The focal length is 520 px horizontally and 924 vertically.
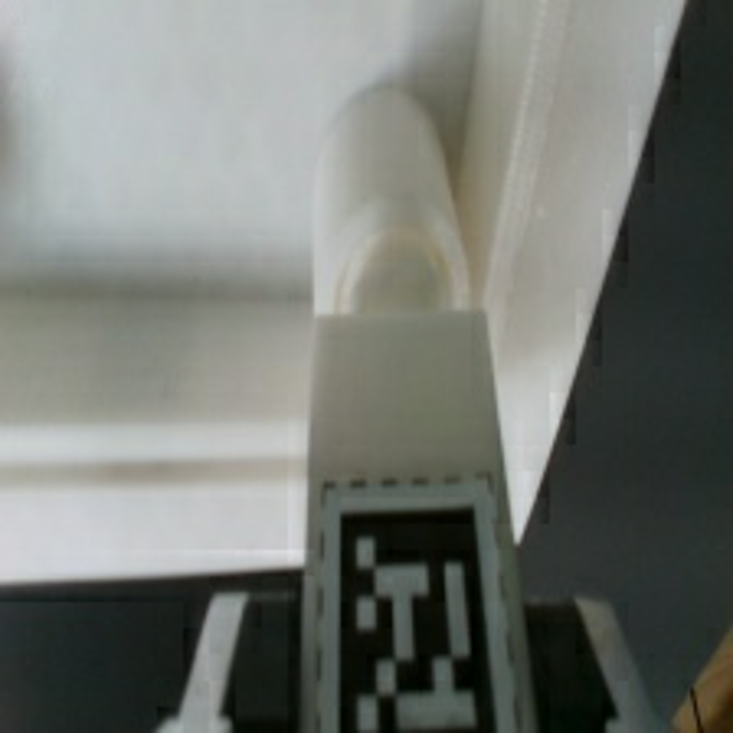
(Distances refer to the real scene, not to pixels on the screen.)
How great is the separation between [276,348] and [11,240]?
0.06 metres

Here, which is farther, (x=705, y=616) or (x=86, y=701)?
(x=705, y=616)

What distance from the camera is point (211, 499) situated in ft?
0.42

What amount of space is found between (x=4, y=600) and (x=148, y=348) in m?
0.10

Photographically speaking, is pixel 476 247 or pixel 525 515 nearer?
pixel 476 247

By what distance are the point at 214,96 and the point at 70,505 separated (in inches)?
2.53

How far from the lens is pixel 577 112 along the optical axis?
9.7 cm

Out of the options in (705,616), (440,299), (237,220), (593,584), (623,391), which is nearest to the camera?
(440,299)

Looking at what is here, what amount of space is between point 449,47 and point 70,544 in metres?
0.11

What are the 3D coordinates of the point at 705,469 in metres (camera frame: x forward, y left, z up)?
(0.193, -0.124, -0.023)

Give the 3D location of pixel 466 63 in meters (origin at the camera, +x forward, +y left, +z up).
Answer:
(0.118, -0.022, 0.038)

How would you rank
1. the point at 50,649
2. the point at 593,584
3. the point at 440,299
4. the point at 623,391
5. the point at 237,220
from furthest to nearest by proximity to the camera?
the point at 593,584 → the point at 50,649 → the point at 623,391 → the point at 237,220 → the point at 440,299

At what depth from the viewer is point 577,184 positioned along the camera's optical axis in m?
0.10

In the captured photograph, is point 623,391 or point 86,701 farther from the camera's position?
point 86,701

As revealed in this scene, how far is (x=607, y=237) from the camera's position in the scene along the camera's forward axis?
0.360ft

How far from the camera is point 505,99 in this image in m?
0.10

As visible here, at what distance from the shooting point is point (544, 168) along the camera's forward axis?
0.333 feet

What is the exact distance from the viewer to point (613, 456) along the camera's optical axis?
0.602 feet

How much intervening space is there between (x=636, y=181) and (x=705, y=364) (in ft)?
0.19

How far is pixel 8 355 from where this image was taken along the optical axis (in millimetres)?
119

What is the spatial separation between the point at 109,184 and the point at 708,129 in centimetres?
14.9

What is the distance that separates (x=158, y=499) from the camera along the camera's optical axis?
0.409ft

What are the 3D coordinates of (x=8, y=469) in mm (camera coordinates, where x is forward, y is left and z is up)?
(117, 82, -14)
